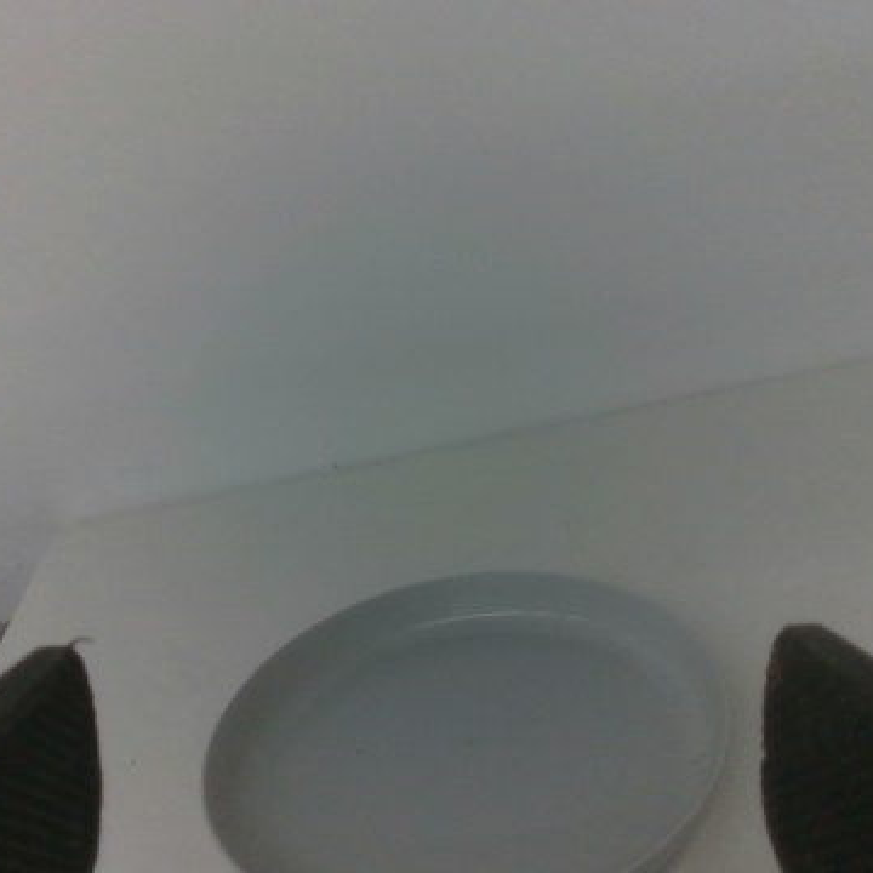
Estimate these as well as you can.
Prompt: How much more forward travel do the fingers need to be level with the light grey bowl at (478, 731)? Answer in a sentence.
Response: The gripper's remaining advance to be level with the light grey bowl at (478, 731) is 24.6 centimeters.

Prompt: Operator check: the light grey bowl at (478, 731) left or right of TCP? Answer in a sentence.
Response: Measured against the claw, the light grey bowl at (478, 731) lies right.

